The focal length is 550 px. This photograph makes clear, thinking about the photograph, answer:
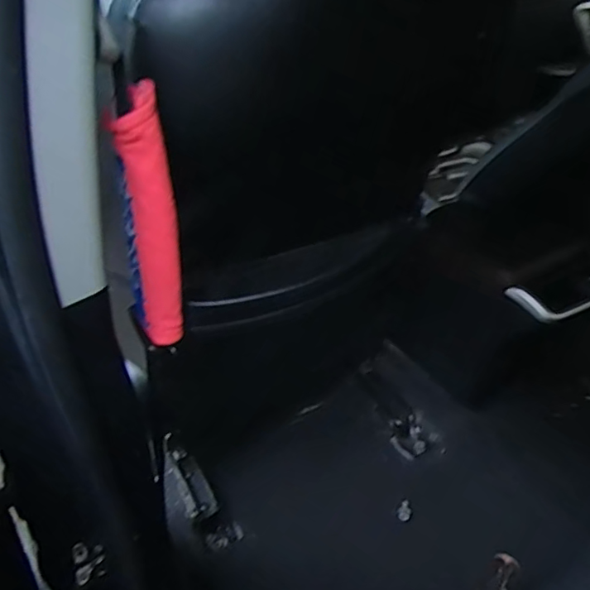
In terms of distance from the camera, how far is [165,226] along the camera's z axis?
44.2 cm

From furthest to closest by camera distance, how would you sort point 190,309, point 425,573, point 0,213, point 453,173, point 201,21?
point 453,173 → point 425,573 → point 190,309 → point 201,21 → point 0,213

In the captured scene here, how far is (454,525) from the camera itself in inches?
37.27

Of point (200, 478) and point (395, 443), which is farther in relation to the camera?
point (395, 443)

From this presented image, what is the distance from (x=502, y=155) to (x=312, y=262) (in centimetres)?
53.8

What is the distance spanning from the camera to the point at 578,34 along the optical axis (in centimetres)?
189.9

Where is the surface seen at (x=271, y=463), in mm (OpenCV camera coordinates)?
(-46, 323, 1048)

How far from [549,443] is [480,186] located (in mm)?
515

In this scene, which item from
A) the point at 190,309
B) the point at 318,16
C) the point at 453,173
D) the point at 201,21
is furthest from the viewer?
the point at 453,173

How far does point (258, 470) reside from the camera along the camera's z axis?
3.417ft

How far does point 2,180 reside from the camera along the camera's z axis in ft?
1.093

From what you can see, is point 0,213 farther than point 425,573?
No

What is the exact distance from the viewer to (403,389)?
119.9cm

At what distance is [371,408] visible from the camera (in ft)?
3.813

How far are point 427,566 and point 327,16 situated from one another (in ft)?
2.768

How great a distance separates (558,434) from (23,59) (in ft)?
3.018

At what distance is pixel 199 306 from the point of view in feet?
2.383

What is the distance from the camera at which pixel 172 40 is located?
467 millimetres

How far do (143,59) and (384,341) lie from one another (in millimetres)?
888

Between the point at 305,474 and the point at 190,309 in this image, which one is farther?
the point at 305,474

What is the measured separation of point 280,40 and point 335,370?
0.707 meters

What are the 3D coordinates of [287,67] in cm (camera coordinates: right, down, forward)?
(-0.8, -24.4, 58.7)

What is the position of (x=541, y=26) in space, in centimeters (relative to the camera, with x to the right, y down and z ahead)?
(86.3, -94.1, 191.5)
